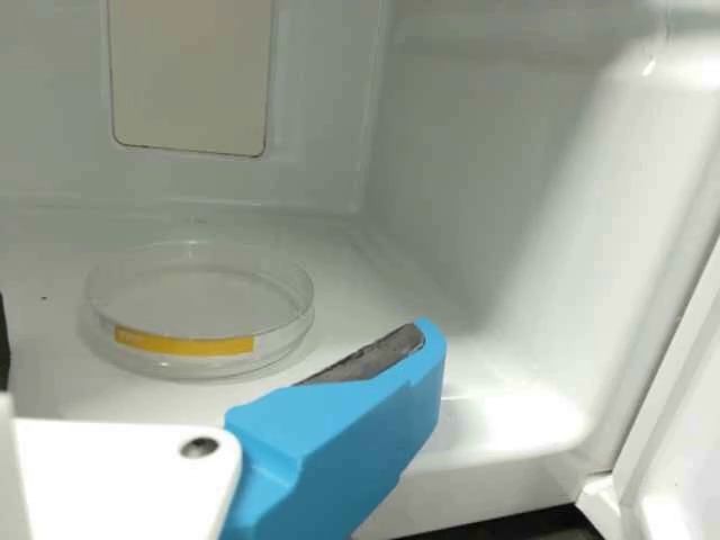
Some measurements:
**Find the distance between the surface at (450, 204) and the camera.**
About 288 millimetres.

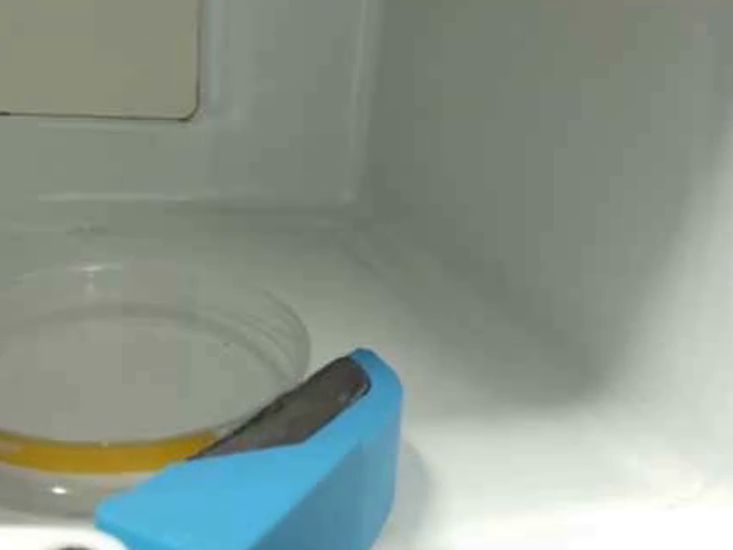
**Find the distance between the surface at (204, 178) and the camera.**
About 342 millimetres.

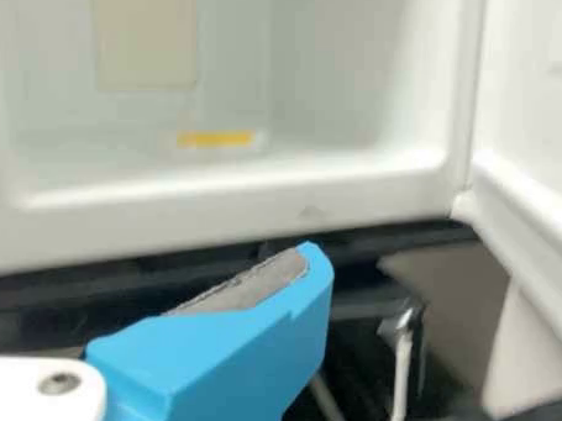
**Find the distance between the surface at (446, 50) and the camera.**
About 358 millimetres.

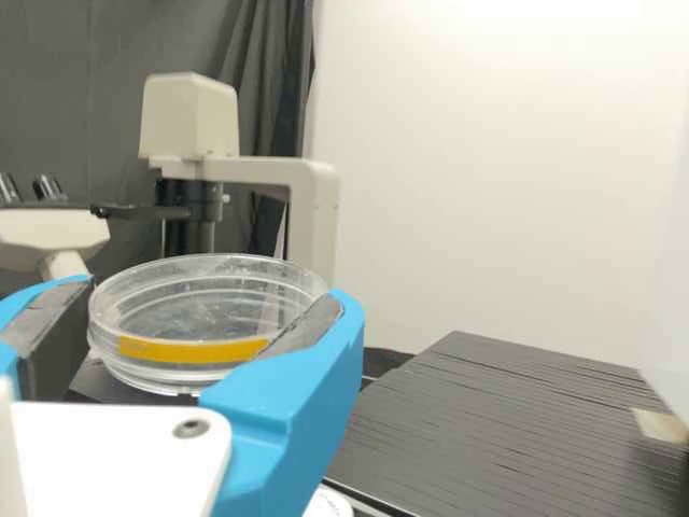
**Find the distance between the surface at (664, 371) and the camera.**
About 464 millimetres.

